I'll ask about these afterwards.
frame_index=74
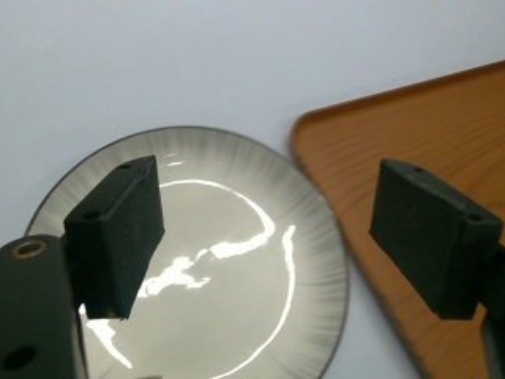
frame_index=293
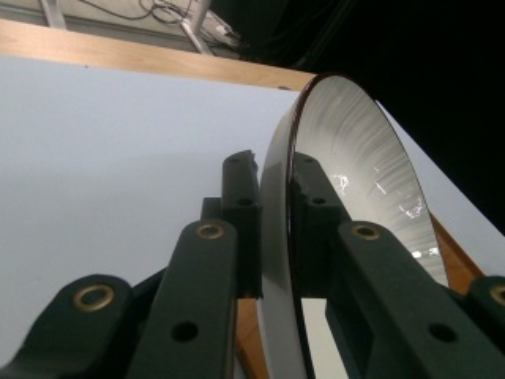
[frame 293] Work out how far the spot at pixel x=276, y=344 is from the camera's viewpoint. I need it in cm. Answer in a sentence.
The depth is 8.5 centimeters.
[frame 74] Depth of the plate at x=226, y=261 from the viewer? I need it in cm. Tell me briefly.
Estimated at 21.7 centimeters.
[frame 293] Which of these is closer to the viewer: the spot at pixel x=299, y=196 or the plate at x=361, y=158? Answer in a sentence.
It looks like the spot at pixel x=299, y=196 is nearer.
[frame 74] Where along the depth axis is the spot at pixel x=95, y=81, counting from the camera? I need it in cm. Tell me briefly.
Roughly 27.6 centimeters from the viewpoint.
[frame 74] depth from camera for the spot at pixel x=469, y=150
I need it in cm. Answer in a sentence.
It's 31.6 centimeters away.
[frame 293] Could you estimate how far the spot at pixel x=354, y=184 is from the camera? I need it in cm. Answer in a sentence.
It's about 20.3 centimeters away.
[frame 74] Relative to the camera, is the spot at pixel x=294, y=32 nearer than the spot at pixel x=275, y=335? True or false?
False.
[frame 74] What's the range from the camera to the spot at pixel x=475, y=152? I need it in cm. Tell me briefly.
Maybe 31.7 centimeters.
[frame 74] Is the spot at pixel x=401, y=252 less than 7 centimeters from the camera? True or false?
False.
